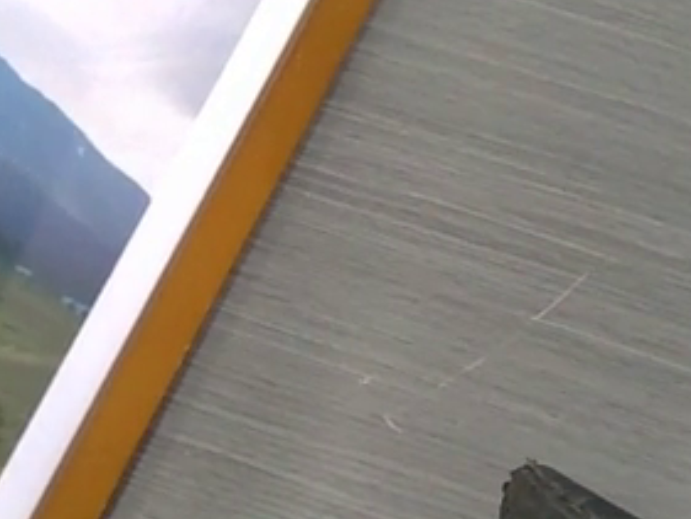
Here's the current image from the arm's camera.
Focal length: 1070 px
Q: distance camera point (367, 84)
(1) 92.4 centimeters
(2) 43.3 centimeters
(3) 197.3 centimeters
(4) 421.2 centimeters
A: 2
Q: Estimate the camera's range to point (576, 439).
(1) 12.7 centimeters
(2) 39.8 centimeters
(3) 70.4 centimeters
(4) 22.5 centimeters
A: 2
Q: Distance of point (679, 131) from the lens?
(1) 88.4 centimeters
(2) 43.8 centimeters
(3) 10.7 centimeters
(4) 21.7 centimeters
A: 2
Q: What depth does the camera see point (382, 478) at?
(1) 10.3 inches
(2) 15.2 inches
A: 2
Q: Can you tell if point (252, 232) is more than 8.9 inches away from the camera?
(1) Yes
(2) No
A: 1
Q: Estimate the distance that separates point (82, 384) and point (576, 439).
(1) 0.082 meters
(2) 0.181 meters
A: 2
